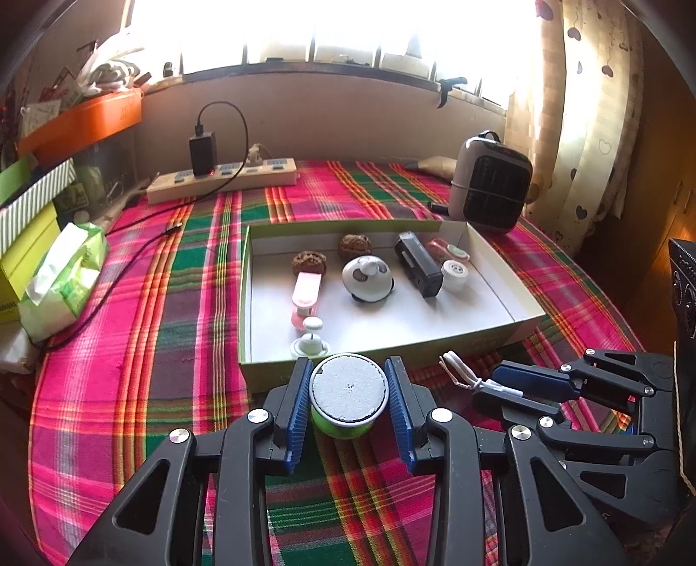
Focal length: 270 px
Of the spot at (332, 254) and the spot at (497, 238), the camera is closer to the spot at (332, 254).
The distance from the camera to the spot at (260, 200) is 342 mm.
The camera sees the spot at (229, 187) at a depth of 365 mm.
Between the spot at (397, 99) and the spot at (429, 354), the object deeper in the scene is the spot at (397, 99).
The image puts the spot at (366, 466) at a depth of 133 mm.
